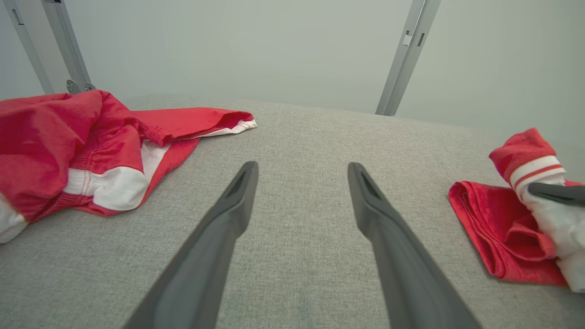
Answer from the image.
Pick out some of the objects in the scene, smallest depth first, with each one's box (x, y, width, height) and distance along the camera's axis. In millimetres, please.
- folded red cloth: [449, 181, 118, 105], 194 mm
- red and white jacket: [0, 90, 257, 153], 197 mm

